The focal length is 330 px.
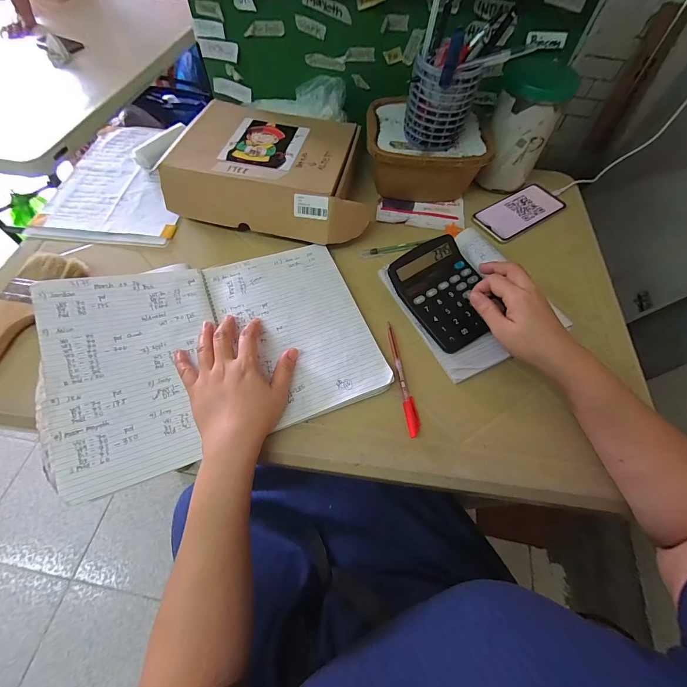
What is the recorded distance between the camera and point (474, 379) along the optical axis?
0.409 metres

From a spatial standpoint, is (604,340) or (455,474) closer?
(455,474)

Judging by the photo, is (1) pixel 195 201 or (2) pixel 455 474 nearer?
(2) pixel 455 474

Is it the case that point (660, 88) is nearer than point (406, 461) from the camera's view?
No

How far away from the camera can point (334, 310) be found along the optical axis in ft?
1.456

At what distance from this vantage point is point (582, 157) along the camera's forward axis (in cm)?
135.2

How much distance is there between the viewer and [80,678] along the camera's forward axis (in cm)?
75.2

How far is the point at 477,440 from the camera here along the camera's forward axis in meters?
0.376

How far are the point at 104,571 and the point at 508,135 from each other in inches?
51.11

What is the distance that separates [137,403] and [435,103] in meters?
0.525

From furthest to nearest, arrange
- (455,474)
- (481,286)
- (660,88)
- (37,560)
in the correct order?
(660,88), (37,560), (481,286), (455,474)

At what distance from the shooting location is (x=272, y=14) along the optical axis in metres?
0.512

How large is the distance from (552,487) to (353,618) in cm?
25.7

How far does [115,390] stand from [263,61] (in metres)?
0.586

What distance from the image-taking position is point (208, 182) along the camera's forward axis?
1.551 ft

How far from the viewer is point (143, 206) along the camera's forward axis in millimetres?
535

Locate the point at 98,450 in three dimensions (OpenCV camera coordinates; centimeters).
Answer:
(-24.9, 10.9, 33.6)

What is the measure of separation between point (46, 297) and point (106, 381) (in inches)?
4.65

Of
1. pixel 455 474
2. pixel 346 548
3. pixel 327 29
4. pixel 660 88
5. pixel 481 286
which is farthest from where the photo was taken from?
pixel 660 88

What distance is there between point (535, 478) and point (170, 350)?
442mm

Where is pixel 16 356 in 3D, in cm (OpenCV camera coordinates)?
(-40.4, 1.6, 40.9)

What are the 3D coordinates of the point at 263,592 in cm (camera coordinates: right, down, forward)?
(-10.3, 32.2, 42.7)

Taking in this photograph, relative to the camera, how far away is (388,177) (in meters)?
0.539
